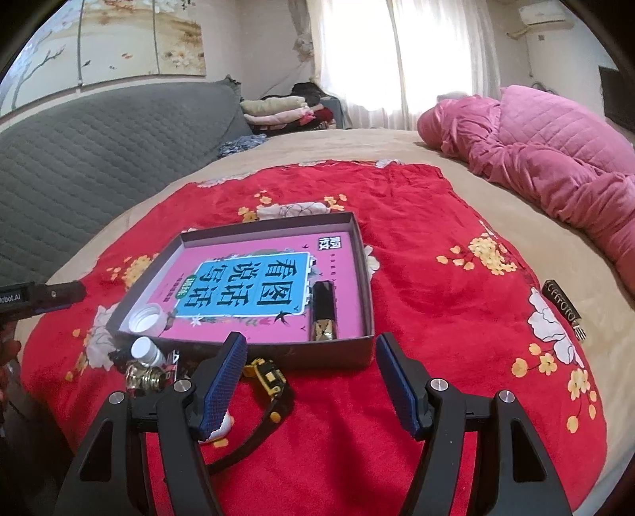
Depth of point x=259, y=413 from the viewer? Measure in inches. 6.7 in
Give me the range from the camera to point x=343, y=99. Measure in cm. 224.4 cm
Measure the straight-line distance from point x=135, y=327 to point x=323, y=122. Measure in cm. 203.4 cm
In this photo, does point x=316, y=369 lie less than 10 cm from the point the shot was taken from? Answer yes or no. No
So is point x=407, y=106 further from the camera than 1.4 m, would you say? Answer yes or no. Yes
